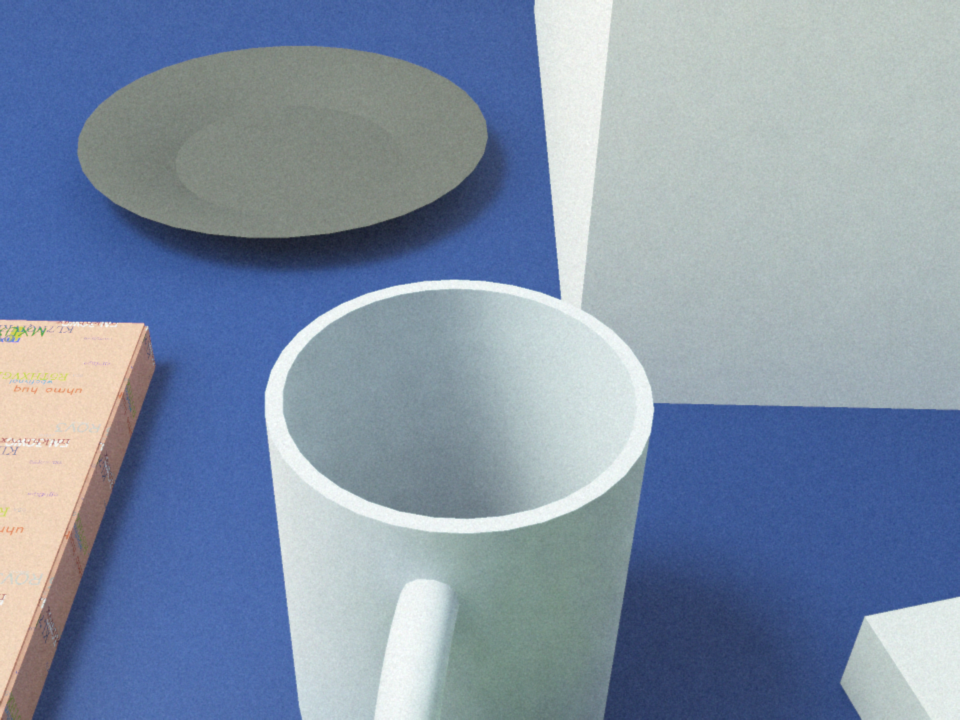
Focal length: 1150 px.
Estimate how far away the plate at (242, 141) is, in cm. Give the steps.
Actual span ≈ 15.1 cm
Edge pixels: (78, 141), (486, 141)
Span in the image = 486 − 78 = 408 px
Depth = focal length × actual span / span in the image = 1150 × 15.1 / 408 = 42.6 cm
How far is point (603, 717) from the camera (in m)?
0.26
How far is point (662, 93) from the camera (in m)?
0.28
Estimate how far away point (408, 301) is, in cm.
23.4
